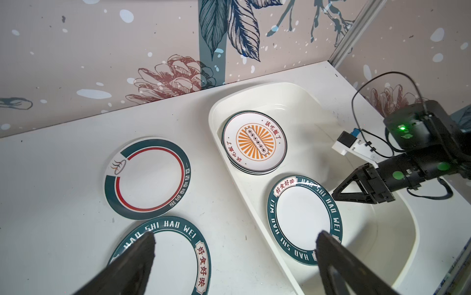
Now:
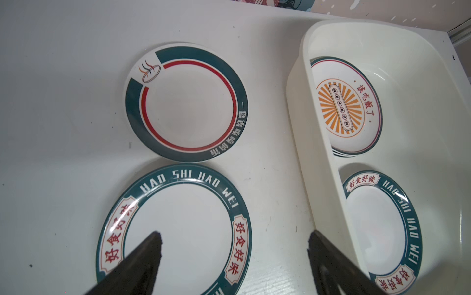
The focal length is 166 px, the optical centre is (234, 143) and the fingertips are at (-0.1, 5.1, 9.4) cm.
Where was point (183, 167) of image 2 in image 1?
[152, 222]
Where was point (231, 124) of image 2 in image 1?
[182, 180]
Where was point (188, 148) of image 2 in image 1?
[154, 207]
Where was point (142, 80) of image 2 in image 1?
[115, 173]
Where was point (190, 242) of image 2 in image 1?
[167, 274]
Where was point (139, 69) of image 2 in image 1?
[111, 168]
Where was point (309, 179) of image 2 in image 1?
[242, 198]
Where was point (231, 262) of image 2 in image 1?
[199, 278]
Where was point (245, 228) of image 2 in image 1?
[204, 249]
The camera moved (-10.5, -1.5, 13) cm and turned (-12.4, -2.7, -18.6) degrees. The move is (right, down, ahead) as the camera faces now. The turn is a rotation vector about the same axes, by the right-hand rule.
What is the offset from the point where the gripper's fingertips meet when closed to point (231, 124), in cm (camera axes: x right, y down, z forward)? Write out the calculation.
In image 1: (182, 180)
Lens distortion: small
Without the rotation = (182, 180) rotated by (12.4, 2.7, 18.6) degrees = (188, 127)
Disparity in x = 188 - 231 = -43 px
Pixels from centre = 188 - 234 = -46 px
Depth = (focal length · move right - pixels from centre · move ahead) / disparity = (166 · (-10.5) - (-46) · 13) / (-43) = (-1743 - (-598)) / (-43) = -1145 / (-43) = 26.6 cm
Right of the camera ≈ -0.4 cm
Down from the camera ≈ -2.9 cm
Offset = (right, down, depth) - fingertips = (-0.4, -2.9, 26.6) - (-0.1, 5.1, 9.4) = (-0.3, -8.0, 17.2) cm
Is that point where the fingertips would close? no
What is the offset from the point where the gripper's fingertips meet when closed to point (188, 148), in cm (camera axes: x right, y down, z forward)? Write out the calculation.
In image 1: (154, 207)
Lens distortion: small
Without the rotation = (154, 207) rotated by (12.4, 2.7, 18.6) degrees = (157, 143)
Disparity in x = 157 - 188 = -31 px
Pixels from centre = 157 - 234 = -77 px
Depth = (focal length · move right - pixels from centre · move ahead) / disparity = (166 · (-10.5) - (-77) · 13) / (-31) = (-1743 - (-1001)) / (-31) = -742 / (-31) = 23.9 cm
Right of the camera = (x - centre x) · depth / focal length = (188 - 234) · 23.9 / 166 = -6.6 cm
Down from the camera = (y - centre y) · depth / focal length = (148 - 143) · 23.9 / 166 = 0.7 cm
Offset = (right, down, depth) - fingertips = (-6.6, 0.7, 23.9) - (-0.1, 5.1, 9.4) = (-6.5, -4.4, 14.5) cm
Is that point where the fingertips would close? no
